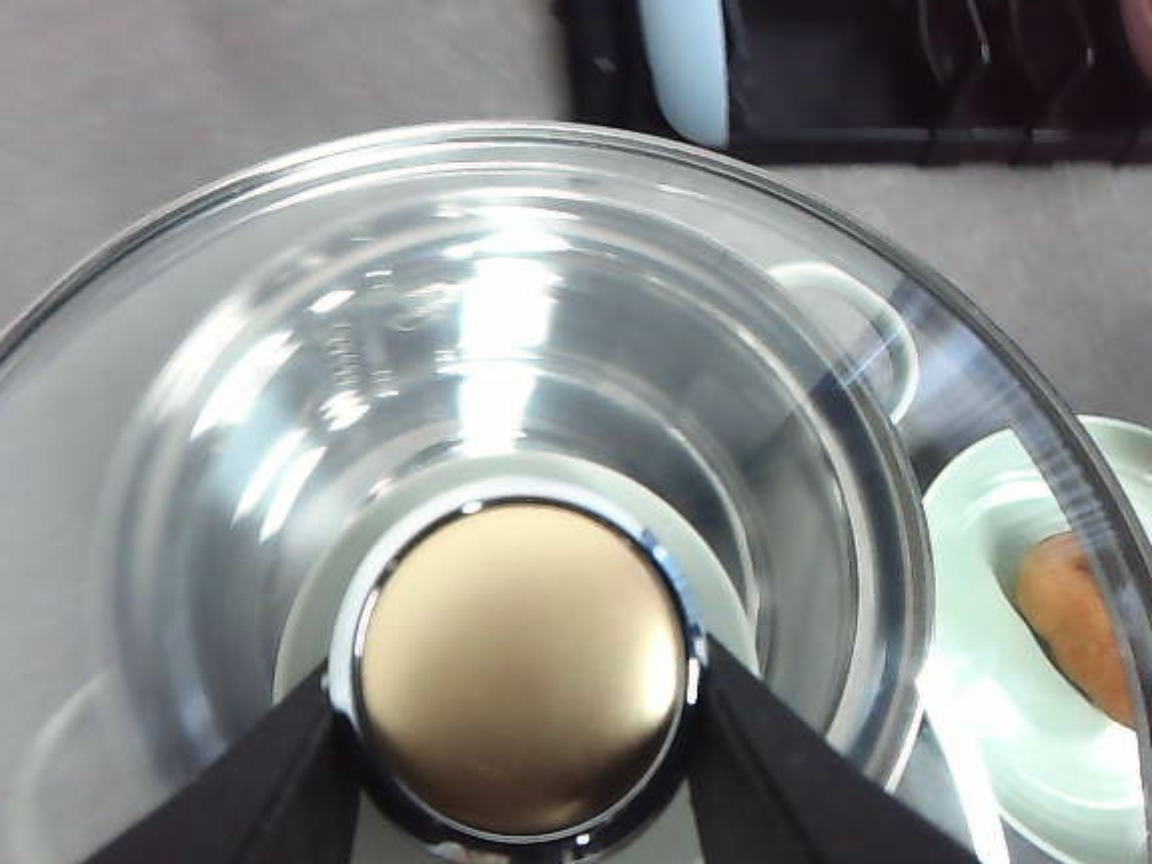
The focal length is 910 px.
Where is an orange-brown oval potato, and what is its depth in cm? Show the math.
Pixel: (1056, 590)
Edges: (1037, 546), (1108, 715)
Size in the image = √((1108 − 1037)² + (715 − 546)²) = 183 px
True size ≈ 7.8 cm
Distance = focal length × true size / size in the image = 910 × 7.8 / 183 = 38.8 cm
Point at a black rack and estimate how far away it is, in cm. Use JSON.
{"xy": [932, 69], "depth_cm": 50.0}
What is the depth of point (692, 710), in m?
0.107
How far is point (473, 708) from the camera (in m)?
0.103
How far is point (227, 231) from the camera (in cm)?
18.0
